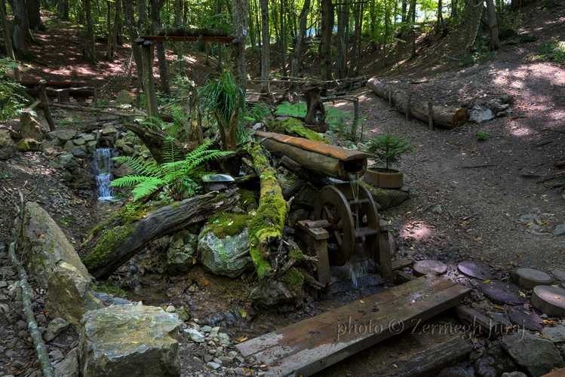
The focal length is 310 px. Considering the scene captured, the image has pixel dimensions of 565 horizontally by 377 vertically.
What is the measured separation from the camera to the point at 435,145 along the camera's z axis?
9016mm

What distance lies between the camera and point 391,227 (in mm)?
4797

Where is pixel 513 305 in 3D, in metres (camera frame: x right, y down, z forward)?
(2.84, 1.44, 3.84)

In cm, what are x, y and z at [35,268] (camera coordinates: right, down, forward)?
(-230, 75, 291)

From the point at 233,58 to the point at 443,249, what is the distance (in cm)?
660

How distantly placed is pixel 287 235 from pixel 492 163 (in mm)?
5450

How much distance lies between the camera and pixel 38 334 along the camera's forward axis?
7.29ft

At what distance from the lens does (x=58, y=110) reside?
11375mm

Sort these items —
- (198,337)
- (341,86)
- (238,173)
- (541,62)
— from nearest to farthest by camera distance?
1. (198,337)
2. (238,173)
3. (541,62)
4. (341,86)

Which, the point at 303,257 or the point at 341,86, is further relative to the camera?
the point at 341,86

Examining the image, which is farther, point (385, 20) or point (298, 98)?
point (385, 20)

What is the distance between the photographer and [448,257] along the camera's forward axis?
16.6 feet

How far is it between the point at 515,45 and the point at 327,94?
8.60 meters

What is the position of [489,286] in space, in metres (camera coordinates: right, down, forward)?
(2.81, 1.32, 4.23)

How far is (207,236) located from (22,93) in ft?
31.4

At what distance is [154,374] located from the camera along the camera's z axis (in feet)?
6.47

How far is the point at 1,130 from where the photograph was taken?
6.48 meters

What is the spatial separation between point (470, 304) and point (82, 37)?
27.1 m

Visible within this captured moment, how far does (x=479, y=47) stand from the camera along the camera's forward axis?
48.5 ft

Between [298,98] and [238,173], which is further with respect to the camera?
[298,98]

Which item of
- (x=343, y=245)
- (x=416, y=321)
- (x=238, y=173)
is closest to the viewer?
(x=416, y=321)

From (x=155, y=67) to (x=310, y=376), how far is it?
2238cm

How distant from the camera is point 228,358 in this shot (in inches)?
109
